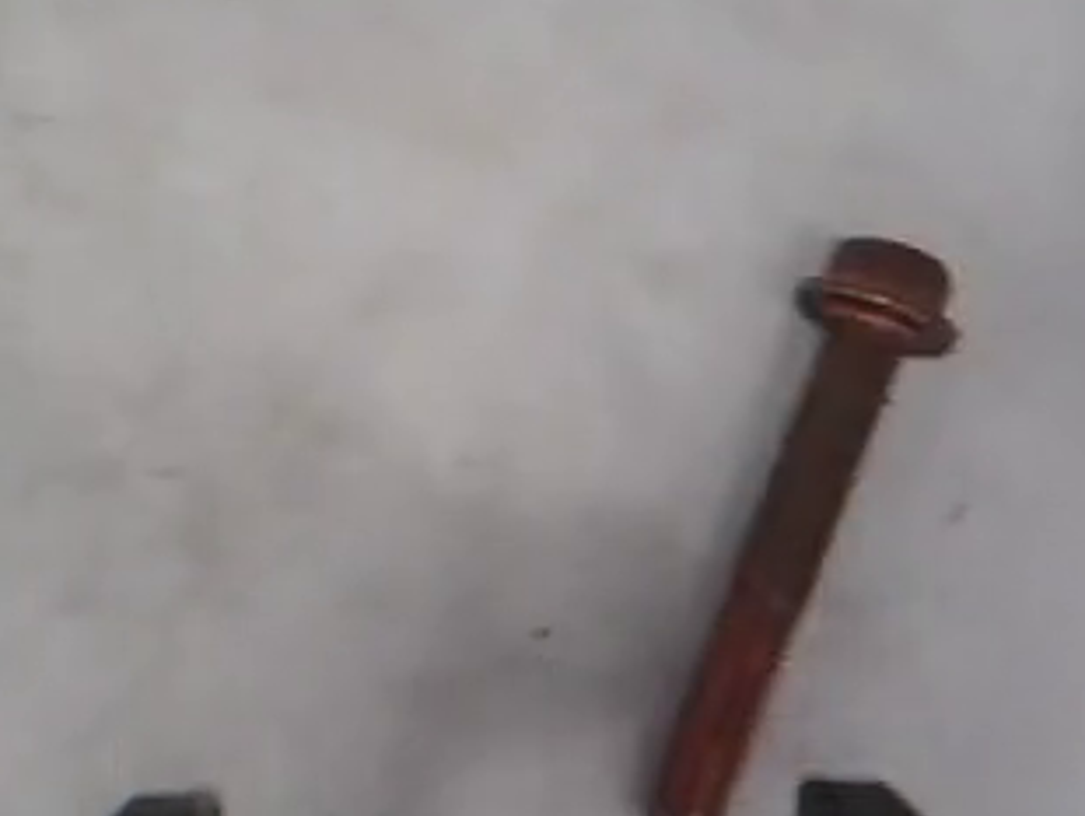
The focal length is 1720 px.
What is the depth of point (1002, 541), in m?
0.192
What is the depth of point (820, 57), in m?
0.198
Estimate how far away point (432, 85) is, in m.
0.190
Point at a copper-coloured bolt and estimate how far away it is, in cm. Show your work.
Location: (792, 541)
Edge pixels: (658, 759), (910, 247)
Size in the image = √((910 - 658)² + (759 - 247)²) = 571 px
Physical size ≈ 6.2 cm
Distance from the camera = focal length × physical size / size in the image = 1720 × 6.2 / 571 = 18.7 cm
